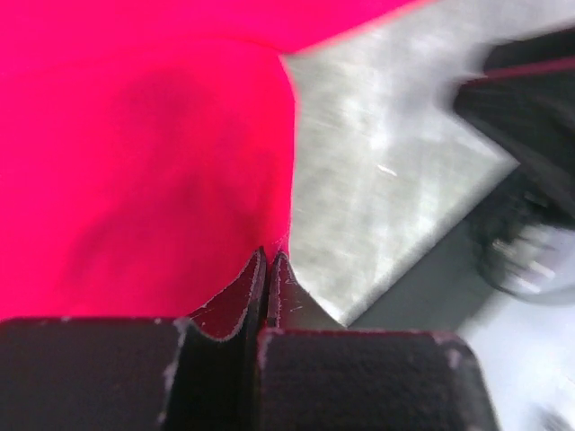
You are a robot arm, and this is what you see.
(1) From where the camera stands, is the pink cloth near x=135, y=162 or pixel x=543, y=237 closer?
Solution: the pink cloth near x=135, y=162
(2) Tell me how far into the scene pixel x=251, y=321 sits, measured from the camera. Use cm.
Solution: about 7.8 cm
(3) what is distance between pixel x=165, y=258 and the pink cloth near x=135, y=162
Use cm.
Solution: about 4.3 cm
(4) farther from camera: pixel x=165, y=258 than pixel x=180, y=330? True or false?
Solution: true
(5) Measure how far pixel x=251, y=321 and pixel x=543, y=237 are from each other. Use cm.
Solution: about 39.0 cm
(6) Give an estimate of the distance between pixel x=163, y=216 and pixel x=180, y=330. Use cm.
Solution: about 12.1 cm
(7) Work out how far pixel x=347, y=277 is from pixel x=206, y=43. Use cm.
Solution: about 15.3 cm
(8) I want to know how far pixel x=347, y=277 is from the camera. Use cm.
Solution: about 22.2 cm
